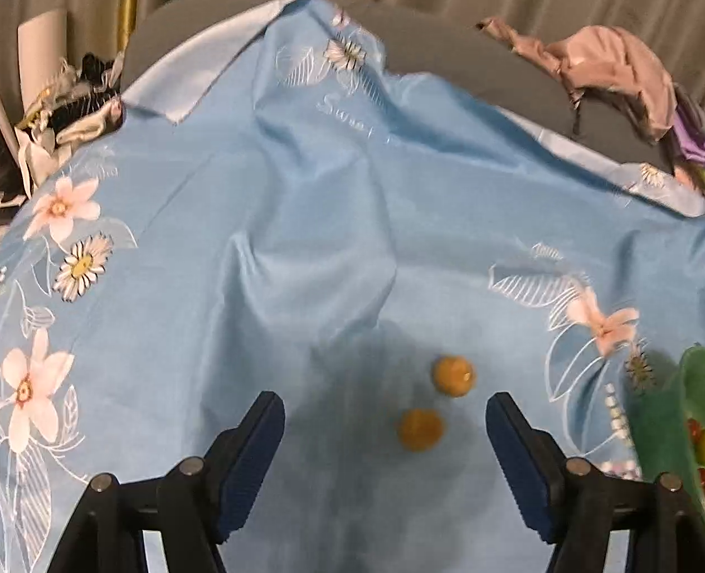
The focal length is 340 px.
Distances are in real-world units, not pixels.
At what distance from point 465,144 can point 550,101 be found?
181mm

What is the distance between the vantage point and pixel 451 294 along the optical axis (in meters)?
0.25

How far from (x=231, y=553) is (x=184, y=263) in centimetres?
20.7

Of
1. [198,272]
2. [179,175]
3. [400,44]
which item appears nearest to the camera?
[198,272]

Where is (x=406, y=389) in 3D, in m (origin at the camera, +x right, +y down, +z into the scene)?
(0.034, 0.067, 0.213)

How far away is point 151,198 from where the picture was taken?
0.29 m

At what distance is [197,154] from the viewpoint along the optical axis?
351 mm

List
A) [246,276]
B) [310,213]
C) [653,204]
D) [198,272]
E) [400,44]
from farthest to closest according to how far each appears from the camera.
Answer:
[653,204], [400,44], [310,213], [198,272], [246,276]

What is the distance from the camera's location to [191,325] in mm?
217

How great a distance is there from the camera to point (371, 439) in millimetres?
188

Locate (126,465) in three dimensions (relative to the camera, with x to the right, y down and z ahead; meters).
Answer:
(-0.137, 0.100, 0.147)

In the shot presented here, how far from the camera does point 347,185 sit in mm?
291

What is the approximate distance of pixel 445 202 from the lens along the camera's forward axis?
1.194 feet

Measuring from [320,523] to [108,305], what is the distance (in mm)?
210

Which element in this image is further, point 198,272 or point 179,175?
point 179,175

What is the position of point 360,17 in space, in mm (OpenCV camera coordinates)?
(-2, -385, 377)

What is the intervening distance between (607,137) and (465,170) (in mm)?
300

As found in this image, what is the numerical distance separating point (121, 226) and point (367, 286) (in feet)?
0.77

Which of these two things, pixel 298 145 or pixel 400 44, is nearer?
pixel 298 145

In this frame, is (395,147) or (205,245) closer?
(205,245)

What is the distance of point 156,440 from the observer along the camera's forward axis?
16.3 cm

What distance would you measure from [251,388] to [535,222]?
36.7 centimetres

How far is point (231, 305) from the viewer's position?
0.673ft
